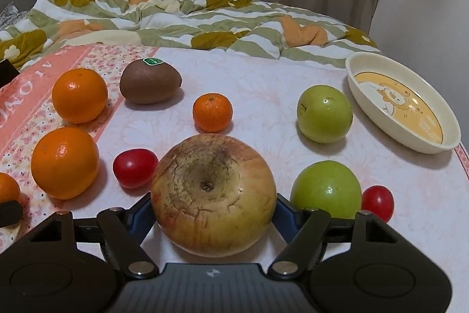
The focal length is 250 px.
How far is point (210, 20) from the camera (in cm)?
86.6
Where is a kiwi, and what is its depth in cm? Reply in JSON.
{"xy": [149, 81], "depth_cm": 22.6}
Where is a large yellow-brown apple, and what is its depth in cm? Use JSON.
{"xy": [213, 189], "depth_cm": 12.1}
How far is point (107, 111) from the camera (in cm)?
23.9
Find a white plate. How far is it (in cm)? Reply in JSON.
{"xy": [404, 106], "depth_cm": 26.8}
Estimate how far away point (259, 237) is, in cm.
12.3
